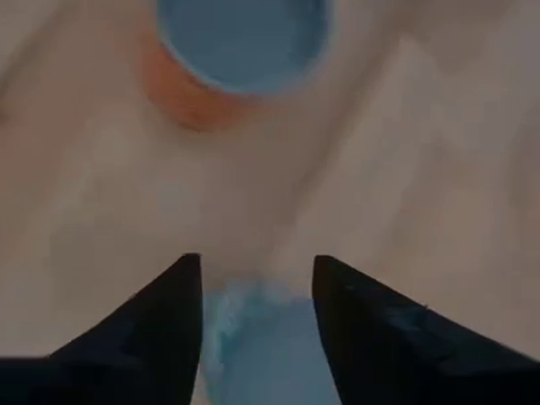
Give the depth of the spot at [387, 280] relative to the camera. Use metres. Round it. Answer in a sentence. The range from the camera to the spot at [387, 280] is 0.23 metres.
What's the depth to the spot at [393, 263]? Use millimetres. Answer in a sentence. The range from the camera to the spot at [393, 263] is 229 millimetres.
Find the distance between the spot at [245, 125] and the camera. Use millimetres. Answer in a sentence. The distance from the camera to the spot at [245, 125] is 201 millimetres.
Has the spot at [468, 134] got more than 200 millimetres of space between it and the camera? yes
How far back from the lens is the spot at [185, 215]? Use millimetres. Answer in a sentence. From the viewpoint of this photo, the spot at [185, 215] is 189 millimetres away.
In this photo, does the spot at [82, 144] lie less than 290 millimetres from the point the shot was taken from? yes
